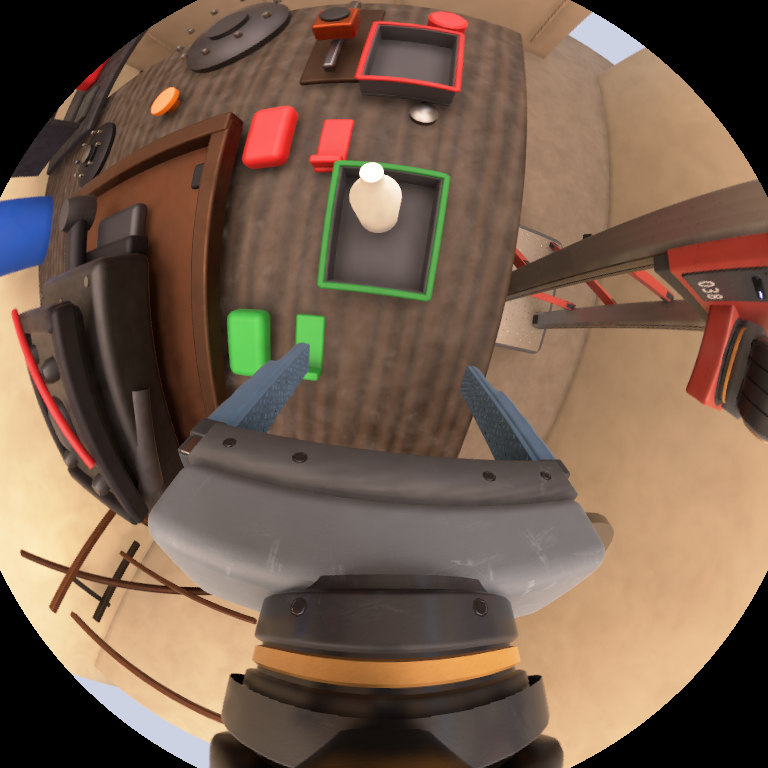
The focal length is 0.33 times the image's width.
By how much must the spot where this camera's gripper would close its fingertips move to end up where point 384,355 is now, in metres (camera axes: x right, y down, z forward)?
(-0.002, -0.045, 0.315)

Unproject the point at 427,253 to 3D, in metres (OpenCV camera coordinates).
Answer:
(0.073, -0.219, 0.390)

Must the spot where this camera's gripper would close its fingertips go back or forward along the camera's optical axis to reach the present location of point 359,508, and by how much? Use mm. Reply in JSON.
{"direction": "back", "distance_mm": 151}

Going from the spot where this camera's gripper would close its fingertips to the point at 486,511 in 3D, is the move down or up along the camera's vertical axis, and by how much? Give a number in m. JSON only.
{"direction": "down", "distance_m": 0.048}

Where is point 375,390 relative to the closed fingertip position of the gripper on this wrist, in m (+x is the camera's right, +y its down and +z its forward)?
(-0.021, 0.027, 0.348)

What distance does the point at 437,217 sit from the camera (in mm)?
347

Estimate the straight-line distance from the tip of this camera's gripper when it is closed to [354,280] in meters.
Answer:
0.304

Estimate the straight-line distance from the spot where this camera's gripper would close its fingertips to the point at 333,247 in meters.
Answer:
0.302

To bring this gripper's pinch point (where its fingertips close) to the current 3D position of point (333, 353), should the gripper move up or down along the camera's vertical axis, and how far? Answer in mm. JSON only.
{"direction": "up", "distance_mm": 49}

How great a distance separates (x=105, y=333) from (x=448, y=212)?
691mm

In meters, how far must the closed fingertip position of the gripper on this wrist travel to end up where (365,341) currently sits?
0.313

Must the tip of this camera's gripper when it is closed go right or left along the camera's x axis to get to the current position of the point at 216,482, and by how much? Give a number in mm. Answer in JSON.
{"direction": "left", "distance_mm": 46}

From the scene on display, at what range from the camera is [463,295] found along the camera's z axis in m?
0.467

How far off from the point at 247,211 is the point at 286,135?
17.6 centimetres

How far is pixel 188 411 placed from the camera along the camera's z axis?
54.9 cm

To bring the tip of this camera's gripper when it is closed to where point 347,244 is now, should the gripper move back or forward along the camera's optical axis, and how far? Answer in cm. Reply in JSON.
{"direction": "forward", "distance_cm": 21.1}

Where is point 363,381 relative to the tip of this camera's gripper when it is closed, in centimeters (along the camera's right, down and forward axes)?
(-4.6, 0.8, 34.0)

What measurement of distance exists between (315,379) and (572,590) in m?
1.792

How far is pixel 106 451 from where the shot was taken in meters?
0.296

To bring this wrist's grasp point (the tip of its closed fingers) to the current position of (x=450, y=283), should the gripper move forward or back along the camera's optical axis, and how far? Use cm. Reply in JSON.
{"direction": "forward", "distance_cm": 25.0}
